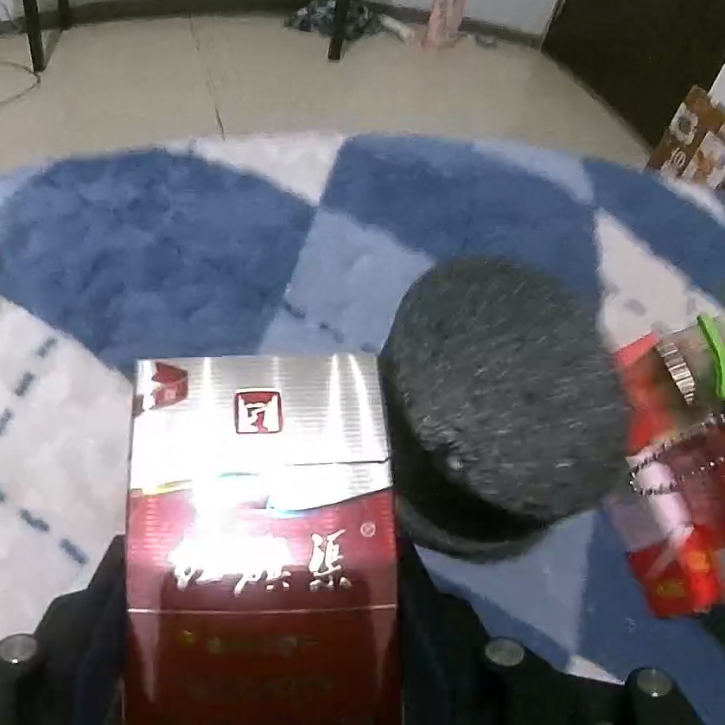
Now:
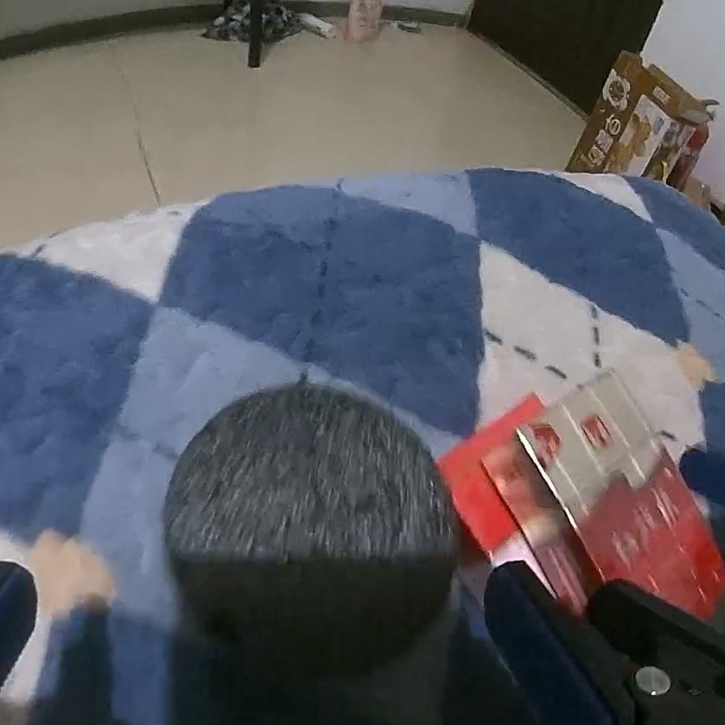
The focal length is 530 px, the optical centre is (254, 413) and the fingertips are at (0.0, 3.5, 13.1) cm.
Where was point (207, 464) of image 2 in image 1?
[432, 306]
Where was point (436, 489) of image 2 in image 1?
[611, 370]
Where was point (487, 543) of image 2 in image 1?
[634, 441]
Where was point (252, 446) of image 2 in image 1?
[471, 296]
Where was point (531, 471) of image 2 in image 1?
[668, 384]
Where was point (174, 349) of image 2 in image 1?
[339, 245]
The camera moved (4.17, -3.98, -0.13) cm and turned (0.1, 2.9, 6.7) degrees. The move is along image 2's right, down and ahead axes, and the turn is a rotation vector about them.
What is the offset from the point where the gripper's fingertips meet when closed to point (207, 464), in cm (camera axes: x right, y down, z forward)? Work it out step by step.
In image 1: (432, 306)
Lens distortion: small
Corrected for the turn = (432, 306) rotated by (-0.1, -2.9, -6.7) degrees = (389, 290)
Shift in x = 389 - 207 = 182 px
Pixels from centre = 389 - 254 = 135 px
Depth = (focal length * move right - pixels from centre * move ahead) / shift = (530 * 4.17 - 135 * (-0.13)) / 182 = (2210.1 - (-17.55)) / 182 = 2227.65 / 182 = 12.2 cm
Right of the camera = (x - centre x) * depth / focal length = (207 - 254) * 12.2 / 530 = -1.1 cm
Down from the camera = (y - centre y) * depth / focal length = (464 - 413) * 12.2 / 530 = 1.2 cm
Offset = (right, down, depth) - fingertips = (-1.1, 1.2, 12.2) - (0.0, 3.5, 13.1) = (-1.1, -2.3, -0.9) cm
Between the fingers? no
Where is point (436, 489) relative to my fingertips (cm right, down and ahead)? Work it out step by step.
In image 1: (611, 370)
Lens distortion: too large to triangulate
Estimated depth ~ 11.4 cm
Right of the camera ~ 4.1 cm
Down from the camera ~ 1.7 cm
Offset = (right, down, depth) - fingertips = (4.1, 1.7, 11.4) - (0.0, 3.5, 13.1) = (4.1, -1.8, -1.7) cm
Between the fingers? no
